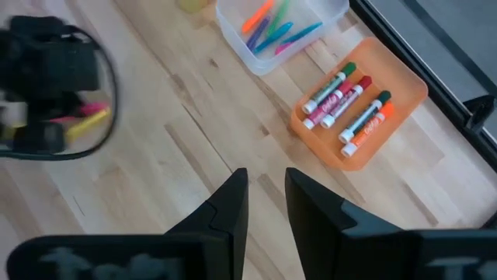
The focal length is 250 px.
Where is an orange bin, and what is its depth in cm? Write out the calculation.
Pixel: (378, 64)
Edges: (314, 152), (398, 59)
Size in pixels = sqrt((398 - 314)**2 + (152 - 59)**2) = 125 px
True size ~ 19.4 cm
Depth = focal length * true size / size in pixels = 250 * 19.4 / 125 = 38.8 cm
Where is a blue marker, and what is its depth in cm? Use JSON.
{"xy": [280, 32], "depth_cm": 44.4}
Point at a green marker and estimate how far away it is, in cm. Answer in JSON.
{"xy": [321, 94], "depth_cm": 41.3}
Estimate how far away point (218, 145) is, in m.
0.402
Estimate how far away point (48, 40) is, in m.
0.293
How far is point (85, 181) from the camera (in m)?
0.376
